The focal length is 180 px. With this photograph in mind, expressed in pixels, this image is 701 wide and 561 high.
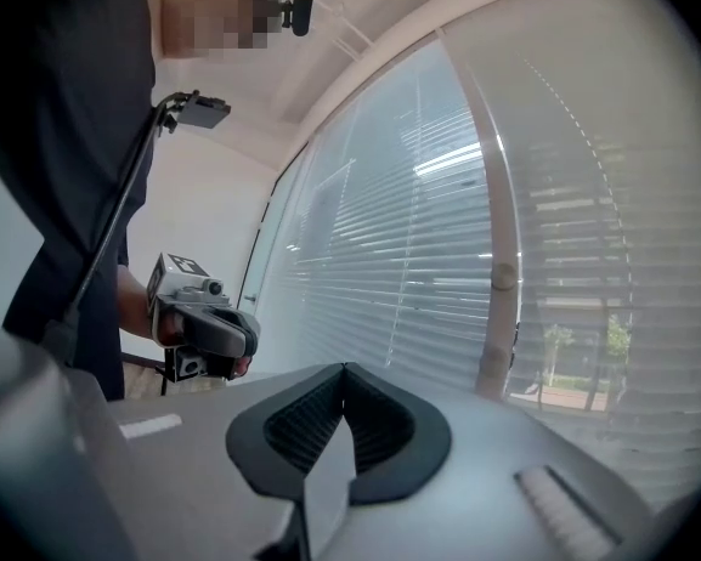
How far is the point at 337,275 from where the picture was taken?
515 millimetres

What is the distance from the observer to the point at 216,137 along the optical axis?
1.386 meters

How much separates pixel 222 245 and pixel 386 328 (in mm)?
1805

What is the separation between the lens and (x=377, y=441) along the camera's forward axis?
0.239 feet

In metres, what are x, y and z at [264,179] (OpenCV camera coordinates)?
(-0.948, -1.115, 1.750)

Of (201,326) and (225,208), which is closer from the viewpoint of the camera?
(201,326)

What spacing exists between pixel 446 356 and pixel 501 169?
0.295 meters

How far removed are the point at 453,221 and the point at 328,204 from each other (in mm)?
507

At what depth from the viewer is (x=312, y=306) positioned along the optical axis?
1.870ft

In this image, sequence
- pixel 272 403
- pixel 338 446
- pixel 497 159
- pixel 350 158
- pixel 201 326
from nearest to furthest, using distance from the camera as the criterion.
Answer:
pixel 272 403 → pixel 201 326 → pixel 497 159 → pixel 338 446 → pixel 350 158

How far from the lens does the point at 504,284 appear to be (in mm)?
184

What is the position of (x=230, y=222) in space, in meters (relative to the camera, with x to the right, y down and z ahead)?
(-1.181, -0.563, 1.564)

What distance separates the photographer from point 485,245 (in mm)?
237

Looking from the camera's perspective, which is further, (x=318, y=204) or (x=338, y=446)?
(x=318, y=204)

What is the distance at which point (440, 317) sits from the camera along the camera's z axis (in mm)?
269

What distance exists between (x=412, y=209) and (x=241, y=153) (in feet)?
7.119

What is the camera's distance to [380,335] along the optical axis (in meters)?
0.345

